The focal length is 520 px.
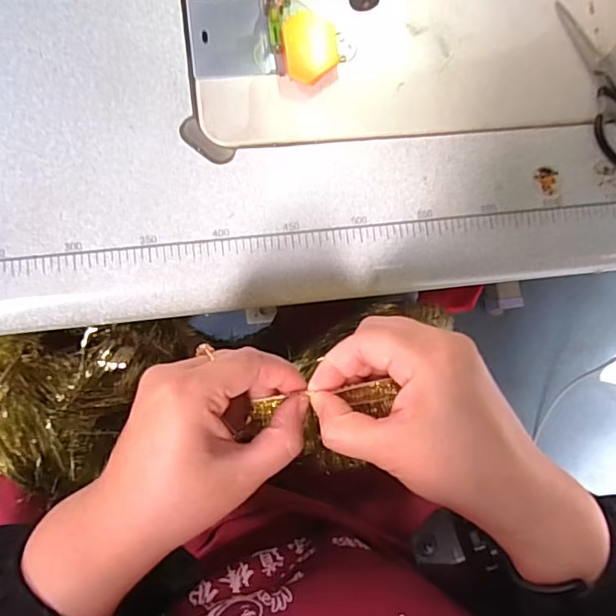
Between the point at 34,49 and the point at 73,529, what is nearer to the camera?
the point at 73,529

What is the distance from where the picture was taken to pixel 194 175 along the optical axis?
14.68 inches

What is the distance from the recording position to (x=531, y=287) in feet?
3.604

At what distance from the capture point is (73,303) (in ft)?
1.174

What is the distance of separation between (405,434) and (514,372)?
3.063 feet

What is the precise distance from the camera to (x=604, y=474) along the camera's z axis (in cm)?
108.3

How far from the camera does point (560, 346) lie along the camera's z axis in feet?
3.633

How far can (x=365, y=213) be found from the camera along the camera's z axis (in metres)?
0.384

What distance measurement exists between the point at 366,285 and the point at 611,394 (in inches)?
38.00

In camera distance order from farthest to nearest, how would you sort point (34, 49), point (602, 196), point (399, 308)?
point (399, 308), point (602, 196), point (34, 49)

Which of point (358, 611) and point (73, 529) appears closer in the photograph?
point (73, 529)

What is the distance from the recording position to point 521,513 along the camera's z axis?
23.1cm

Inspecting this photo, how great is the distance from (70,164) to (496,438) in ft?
1.069

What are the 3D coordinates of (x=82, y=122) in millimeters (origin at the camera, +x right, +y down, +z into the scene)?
(-160, -132, 368)

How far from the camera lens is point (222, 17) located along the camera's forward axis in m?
0.391

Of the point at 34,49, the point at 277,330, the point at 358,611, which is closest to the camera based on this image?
the point at 358,611

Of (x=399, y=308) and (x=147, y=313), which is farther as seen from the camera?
(x=399, y=308)

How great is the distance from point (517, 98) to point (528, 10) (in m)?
0.077

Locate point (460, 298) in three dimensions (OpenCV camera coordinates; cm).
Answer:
(17.0, -1.1, 57.8)

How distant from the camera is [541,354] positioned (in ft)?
3.603

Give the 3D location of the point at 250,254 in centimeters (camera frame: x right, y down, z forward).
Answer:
(-4.1, -3.8, 37.1)

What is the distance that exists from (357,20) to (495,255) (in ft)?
0.690

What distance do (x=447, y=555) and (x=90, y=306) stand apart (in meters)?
0.276
